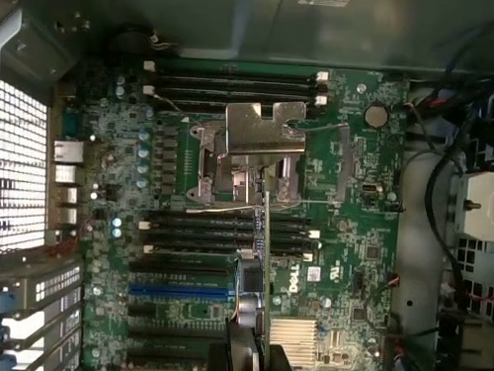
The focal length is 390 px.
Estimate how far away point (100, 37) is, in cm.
30.3
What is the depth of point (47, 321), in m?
0.286
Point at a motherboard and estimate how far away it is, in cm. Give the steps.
Location: (196, 142)
Edges: (80, 228), (396, 228)
Span in the image = 396 − 80 = 316 px
Actual span ≈ 28.6 cm
Distance from the camera = focal length × actual span / span in the image = 390 × 28.6 / 316 = 35.3 cm
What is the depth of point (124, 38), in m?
0.304
